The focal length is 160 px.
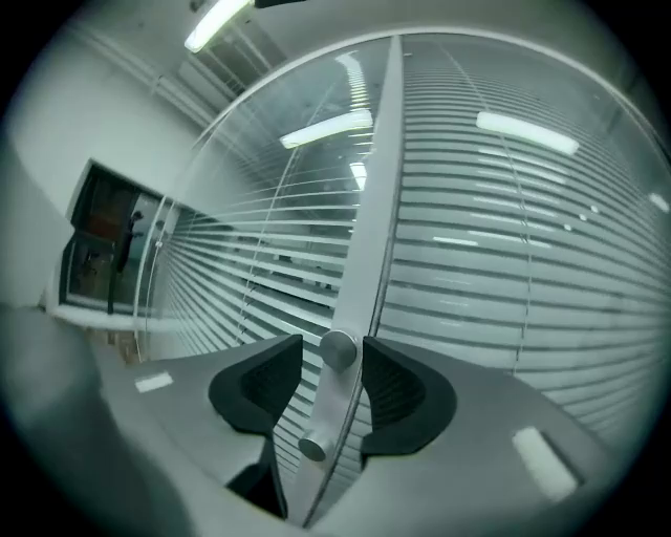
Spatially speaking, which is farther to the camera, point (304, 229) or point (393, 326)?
point (304, 229)

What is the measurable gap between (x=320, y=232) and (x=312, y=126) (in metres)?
0.28

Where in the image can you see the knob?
[338, 349]

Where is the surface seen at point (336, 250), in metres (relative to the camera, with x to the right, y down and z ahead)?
(-0.001, -0.020, 0.203)

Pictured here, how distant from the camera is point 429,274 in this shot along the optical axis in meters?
0.15

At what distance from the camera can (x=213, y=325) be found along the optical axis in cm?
27.9

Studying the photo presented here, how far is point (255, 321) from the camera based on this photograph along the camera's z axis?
0.23 m

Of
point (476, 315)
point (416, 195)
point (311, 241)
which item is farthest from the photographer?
point (311, 241)

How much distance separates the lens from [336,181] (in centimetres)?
23.3

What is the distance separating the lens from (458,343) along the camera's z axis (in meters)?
0.12

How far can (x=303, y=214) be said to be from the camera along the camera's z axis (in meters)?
0.24

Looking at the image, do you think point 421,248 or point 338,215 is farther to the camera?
point 338,215

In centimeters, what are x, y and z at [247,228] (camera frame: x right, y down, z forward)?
(-18.4, -7.8, 29.8)

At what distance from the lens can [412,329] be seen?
0.14 metres

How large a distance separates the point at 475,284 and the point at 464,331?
0.152 feet

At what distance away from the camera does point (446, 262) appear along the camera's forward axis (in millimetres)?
141

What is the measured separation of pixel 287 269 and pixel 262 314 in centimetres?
8.3

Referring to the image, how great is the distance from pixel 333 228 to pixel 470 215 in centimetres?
16.7
